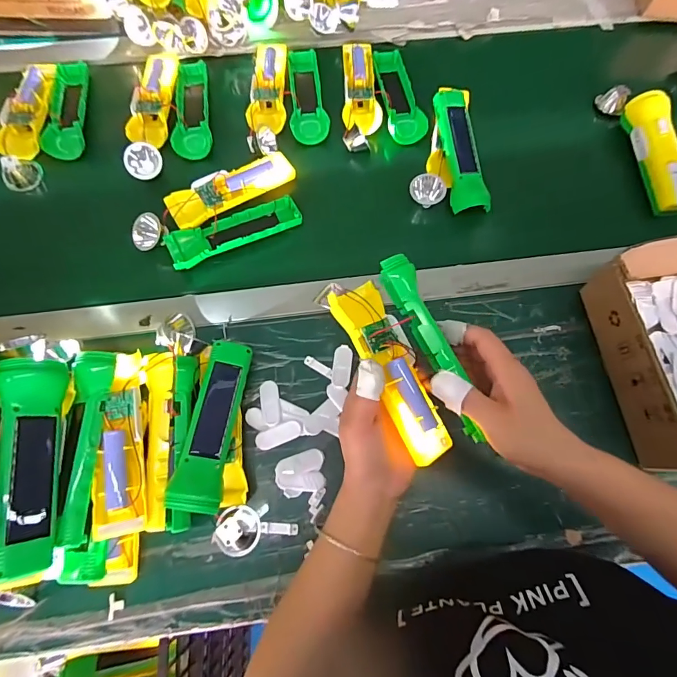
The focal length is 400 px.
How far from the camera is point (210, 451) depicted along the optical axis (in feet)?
1.231

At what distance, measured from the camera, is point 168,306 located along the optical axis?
18.56 inches

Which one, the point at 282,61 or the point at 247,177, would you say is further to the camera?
the point at 282,61

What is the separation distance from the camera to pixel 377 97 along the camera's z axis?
0.568 meters

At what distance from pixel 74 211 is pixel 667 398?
805 millimetres

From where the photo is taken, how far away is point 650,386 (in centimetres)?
37.7

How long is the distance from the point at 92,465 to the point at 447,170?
0.507m

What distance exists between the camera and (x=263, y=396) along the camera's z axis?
431 mm

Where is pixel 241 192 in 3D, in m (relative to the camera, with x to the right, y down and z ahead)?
(-0.123, -0.185, 0.509)

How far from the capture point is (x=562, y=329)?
46.0 cm

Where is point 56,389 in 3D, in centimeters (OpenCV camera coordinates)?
(-24.1, 4.3, 34.4)

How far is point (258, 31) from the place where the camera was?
1.952ft

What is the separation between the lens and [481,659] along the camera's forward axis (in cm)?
23.6

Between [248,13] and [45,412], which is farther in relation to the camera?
[248,13]

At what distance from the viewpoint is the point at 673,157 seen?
0.503m

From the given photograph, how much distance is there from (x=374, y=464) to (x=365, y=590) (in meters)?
0.107

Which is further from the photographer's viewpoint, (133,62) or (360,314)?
(133,62)

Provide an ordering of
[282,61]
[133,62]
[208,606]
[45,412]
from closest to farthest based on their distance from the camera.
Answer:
[45,412] → [208,606] → [282,61] → [133,62]

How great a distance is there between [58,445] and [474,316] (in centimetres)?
42.8

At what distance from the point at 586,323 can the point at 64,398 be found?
0.538m

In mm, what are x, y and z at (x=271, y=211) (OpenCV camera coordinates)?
(-84, -162, 509)

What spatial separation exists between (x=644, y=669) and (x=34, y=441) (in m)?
0.569

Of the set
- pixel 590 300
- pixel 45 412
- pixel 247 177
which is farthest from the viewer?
pixel 247 177
